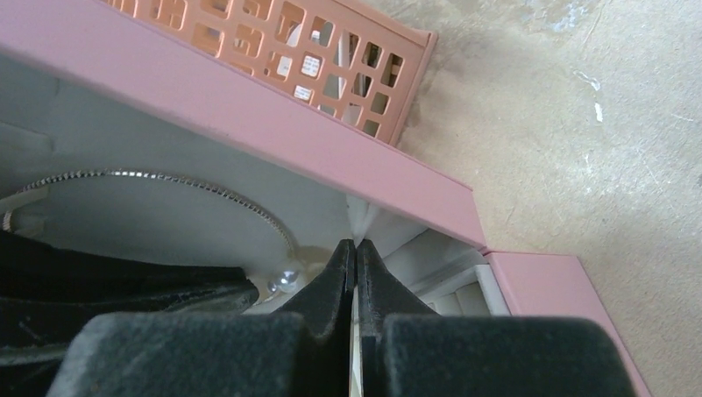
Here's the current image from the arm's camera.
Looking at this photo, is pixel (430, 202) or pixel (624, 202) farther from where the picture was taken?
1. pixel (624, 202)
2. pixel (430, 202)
1
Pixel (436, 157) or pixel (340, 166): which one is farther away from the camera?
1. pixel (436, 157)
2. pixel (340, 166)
1
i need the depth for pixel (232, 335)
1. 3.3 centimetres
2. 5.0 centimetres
1
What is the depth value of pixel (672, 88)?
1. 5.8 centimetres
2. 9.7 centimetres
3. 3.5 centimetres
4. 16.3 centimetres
4
